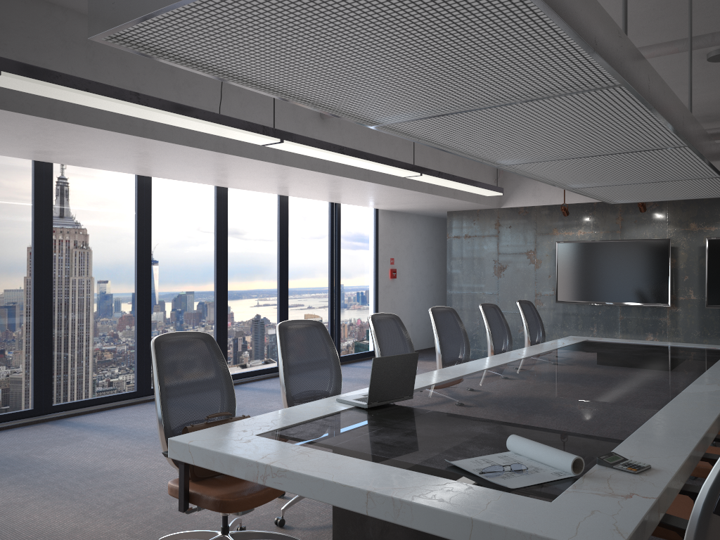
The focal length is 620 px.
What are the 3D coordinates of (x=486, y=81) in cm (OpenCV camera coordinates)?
(55, -81, 269)

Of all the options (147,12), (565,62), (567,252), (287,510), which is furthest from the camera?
(567,252)

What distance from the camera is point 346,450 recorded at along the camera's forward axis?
8.53 feet

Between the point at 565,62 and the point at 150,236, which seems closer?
the point at 565,62

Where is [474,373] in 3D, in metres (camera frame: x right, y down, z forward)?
(0.84, 0.76, 4.58)

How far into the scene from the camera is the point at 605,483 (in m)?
2.19

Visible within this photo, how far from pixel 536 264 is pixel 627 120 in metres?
6.75

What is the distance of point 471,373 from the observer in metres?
4.56

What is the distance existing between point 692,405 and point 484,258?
23.3 feet

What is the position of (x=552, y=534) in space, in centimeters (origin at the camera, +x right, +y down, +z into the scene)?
(54, 75, 176)

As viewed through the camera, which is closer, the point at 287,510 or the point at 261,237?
the point at 287,510

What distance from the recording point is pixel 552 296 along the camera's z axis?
981 cm

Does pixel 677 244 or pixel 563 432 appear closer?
pixel 563 432

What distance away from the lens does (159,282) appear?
7319 mm

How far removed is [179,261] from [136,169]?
4.81ft

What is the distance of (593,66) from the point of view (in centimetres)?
249

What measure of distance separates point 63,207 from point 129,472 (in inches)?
121

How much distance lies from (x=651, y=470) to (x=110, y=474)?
3741 millimetres

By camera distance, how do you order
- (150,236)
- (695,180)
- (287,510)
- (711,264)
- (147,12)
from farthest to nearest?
(711,264) > (150,236) > (695,180) > (287,510) > (147,12)

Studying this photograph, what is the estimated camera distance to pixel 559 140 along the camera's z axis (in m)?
3.90

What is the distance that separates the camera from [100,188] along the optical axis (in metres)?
6.72

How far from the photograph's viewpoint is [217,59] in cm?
242

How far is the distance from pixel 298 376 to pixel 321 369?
0.64 feet
